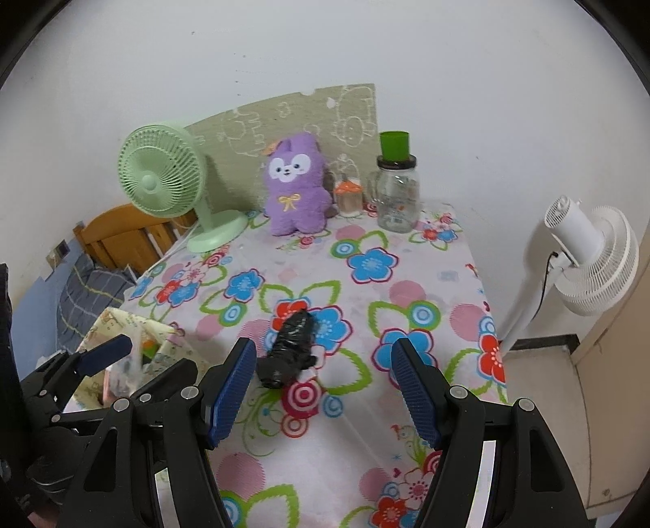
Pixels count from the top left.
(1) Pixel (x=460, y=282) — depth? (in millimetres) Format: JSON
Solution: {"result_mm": 344}
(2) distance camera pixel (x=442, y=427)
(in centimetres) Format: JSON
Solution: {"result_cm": 6.3}
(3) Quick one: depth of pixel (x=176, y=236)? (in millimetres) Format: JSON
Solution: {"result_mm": 784}
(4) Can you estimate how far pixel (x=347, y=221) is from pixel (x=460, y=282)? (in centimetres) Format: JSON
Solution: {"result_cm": 26.7}
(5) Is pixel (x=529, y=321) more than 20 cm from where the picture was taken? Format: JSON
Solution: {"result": true}
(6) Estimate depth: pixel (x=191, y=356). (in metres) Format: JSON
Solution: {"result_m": 0.252}
